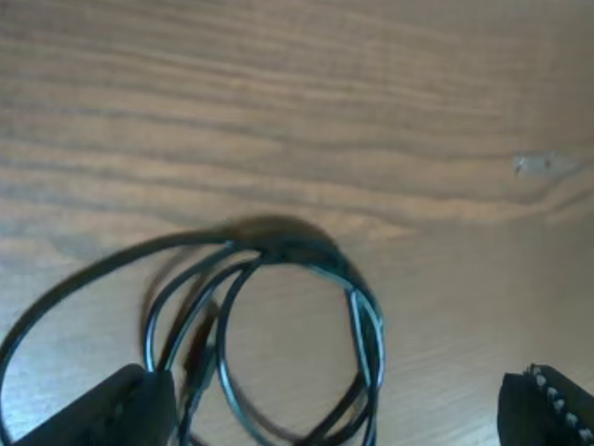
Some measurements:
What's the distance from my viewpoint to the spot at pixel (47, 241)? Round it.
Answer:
approx. 23 centimetres
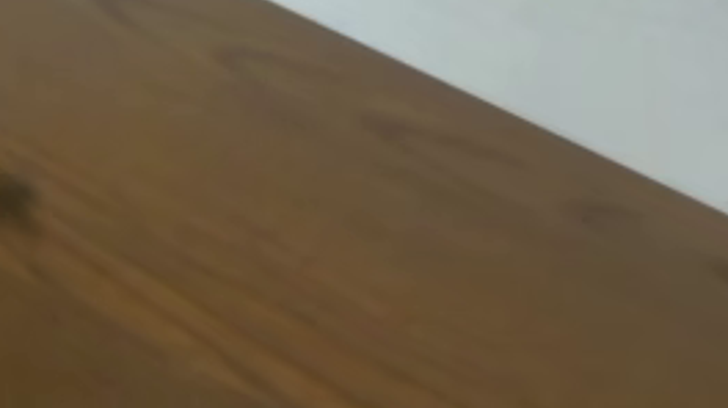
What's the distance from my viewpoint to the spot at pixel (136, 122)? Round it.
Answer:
approx. 46 centimetres
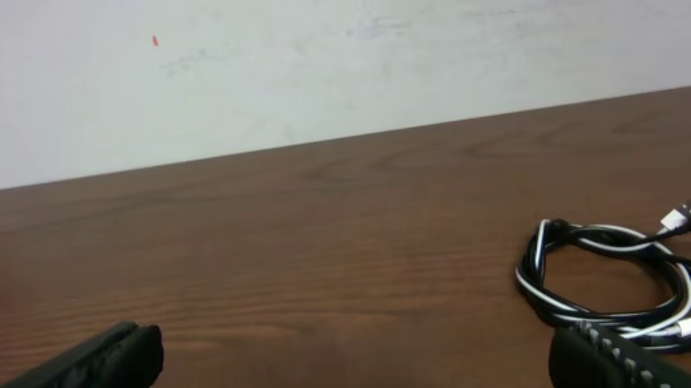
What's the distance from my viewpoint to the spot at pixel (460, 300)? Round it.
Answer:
approx. 33 centimetres
